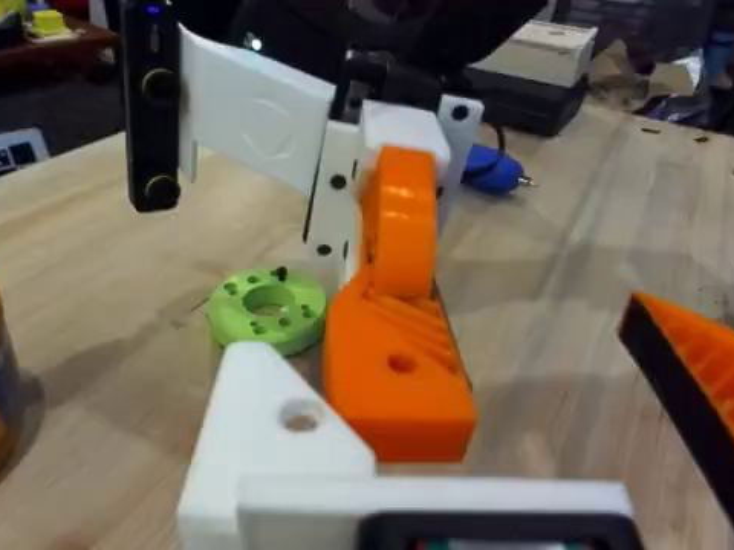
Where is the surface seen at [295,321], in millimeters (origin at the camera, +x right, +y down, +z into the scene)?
(-51, 33, 399)

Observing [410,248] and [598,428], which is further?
[598,428]

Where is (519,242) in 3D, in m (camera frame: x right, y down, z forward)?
(0.150, -0.032, 0.548)

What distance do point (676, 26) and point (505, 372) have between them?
1334mm

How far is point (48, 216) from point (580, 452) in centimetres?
50.2

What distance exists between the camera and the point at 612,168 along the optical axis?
710 mm

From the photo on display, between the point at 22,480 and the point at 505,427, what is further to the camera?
the point at 505,427

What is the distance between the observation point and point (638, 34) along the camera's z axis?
1375mm

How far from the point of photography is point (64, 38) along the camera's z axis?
138.6 cm

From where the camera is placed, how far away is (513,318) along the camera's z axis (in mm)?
452

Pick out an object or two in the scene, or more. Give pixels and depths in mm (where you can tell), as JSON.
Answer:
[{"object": "white holder", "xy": [268, 442]}, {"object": "green disc", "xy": [268, 306], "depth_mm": 436}]

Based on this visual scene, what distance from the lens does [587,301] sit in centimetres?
47.8

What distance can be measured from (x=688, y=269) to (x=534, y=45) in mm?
403

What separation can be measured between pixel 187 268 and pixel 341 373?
0.365m

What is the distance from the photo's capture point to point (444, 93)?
9.44 inches

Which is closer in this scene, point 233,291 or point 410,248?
point 410,248

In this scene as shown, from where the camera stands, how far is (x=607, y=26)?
1.395 m

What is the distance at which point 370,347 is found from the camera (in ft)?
0.514
